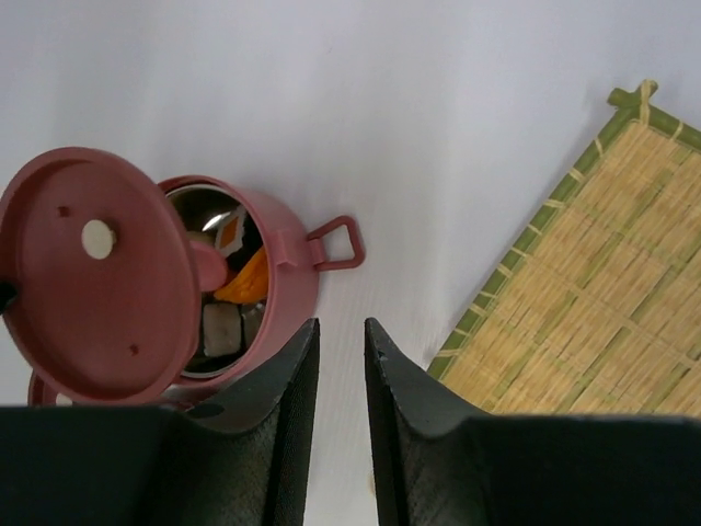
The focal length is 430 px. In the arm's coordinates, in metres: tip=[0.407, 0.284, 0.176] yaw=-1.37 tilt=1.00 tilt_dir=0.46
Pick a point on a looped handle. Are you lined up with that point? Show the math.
Looped handle: at (340, 221)
Spot straight below the gripper: (427, 314)
Offset right in the image ~ -0.063 m
Offset up in the image ~ 0.067 m
Image right, in the arm's axes = (cos(yaw), sin(yaw)) = (cos(-1.37), sin(-1.37)) = (0.199, -0.980)
Image up, in the arm's axes = (-sin(yaw), cos(yaw)) = (0.980, 0.199)
Move = offset right * image right + offset up * image up = -0.063 * (0.199, -0.980) + 0.067 * (0.980, 0.199) = (0.053, 0.075) m
Target = tip + move = (0.407, 0.284) + (0.053, 0.075) = (0.460, 0.359) m
Distance to move = sqrt(0.053**2 + 0.075**2) = 0.092 m
Lined up (within 0.02 m)? 0.092 >= 0.02, so no
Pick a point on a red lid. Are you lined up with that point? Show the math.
Red lid: at (103, 317)
Spot straight below the gripper: (427, 314)
Offset right in the image ~ -0.159 m
Offset up in the image ~ -0.002 m
Image right, in the arm's axes = (cos(yaw), sin(yaw)) = (cos(-1.37), sin(-1.37)) = (0.199, -0.980)
Image up, in the arm's axes = (-sin(yaw), cos(yaw)) = (0.980, 0.199)
Move = offset right * image right + offset up * image up = -0.159 * (0.199, -0.980) + (-0.002) * (0.980, 0.199) = (-0.034, 0.155) m
Target = tip + move = (0.407, 0.284) + (-0.034, 0.155) = (0.373, 0.439) m
Distance to move = sqrt((-0.034)**2 + 0.155**2) = 0.159 m
Lined up (within 0.02 m)? 0.159 >= 0.02, so no
